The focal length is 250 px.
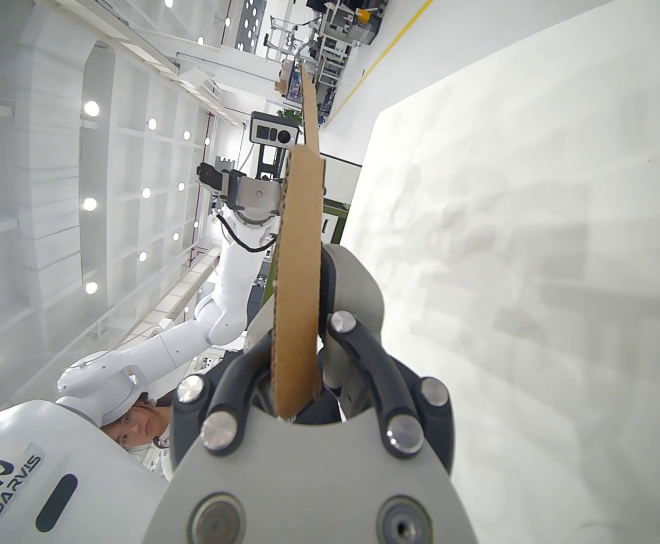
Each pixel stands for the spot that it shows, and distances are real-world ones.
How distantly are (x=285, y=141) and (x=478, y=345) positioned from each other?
1.102 feet

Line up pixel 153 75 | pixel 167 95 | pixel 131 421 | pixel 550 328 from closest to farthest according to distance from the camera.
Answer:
pixel 550 328, pixel 131 421, pixel 153 75, pixel 167 95

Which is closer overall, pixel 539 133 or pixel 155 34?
pixel 539 133

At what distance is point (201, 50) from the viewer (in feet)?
13.308

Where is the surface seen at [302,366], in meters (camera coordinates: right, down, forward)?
(-0.008, 0.036, 0.080)

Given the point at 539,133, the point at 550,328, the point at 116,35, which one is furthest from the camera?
the point at 116,35

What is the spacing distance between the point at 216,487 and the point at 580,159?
0.251 meters

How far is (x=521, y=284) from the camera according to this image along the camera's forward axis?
18.2cm

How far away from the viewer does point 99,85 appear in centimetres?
329.9

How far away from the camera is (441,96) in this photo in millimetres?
344

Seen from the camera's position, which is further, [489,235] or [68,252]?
[68,252]

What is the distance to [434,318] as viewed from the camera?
272 mm

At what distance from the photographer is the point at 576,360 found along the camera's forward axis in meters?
0.135

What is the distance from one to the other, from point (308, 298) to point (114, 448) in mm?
509

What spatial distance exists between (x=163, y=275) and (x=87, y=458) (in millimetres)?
6508

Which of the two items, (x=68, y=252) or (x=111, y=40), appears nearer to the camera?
(x=111, y=40)

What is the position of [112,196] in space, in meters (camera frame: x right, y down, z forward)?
(-3.736, -1.026, 4.022)

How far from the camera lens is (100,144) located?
142.76 inches

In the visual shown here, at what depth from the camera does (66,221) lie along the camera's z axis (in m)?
3.536

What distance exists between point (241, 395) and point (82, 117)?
522.6cm

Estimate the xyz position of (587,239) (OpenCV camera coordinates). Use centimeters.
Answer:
(16.4, -1.0, 14.4)

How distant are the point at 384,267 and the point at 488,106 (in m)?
0.254

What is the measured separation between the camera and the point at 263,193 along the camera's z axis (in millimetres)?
315
